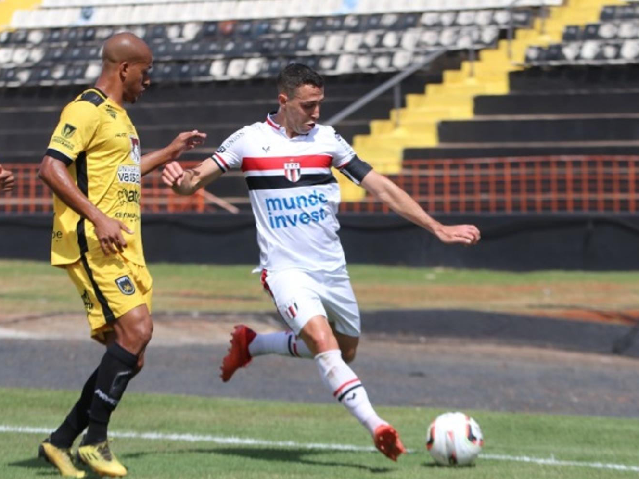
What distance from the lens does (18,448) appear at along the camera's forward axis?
15803mm

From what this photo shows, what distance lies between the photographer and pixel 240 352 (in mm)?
17030

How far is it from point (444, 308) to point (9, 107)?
2028cm

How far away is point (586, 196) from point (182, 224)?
721 cm

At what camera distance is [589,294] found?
117 feet

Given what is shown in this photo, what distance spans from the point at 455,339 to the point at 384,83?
17.3 meters

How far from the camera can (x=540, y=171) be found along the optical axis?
4033 centimetres

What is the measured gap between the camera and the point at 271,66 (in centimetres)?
4879

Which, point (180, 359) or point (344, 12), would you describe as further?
point (344, 12)

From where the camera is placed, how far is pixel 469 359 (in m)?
27.7

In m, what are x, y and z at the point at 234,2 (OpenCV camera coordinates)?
(-1.61, -4.49, 54.80)

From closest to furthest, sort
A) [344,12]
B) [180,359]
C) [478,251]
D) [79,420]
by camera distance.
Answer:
[79,420], [180,359], [478,251], [344,12]

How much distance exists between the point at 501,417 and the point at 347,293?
4.74 metres

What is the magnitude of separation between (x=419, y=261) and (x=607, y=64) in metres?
4.63

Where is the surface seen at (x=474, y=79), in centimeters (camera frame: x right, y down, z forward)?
(248, -256, 4644)

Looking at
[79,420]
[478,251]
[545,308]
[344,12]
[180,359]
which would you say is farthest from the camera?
[344,12]

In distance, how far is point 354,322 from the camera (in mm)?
16054

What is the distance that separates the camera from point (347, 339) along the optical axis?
1629 cm

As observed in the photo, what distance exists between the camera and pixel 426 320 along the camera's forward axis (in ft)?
101

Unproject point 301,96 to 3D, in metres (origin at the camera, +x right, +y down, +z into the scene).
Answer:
(-0.09, -0.75, 15.23)

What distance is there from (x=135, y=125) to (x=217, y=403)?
93.2 ft

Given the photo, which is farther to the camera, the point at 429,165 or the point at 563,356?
the point at 429,165

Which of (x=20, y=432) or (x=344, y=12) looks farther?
(x=344, y=12)
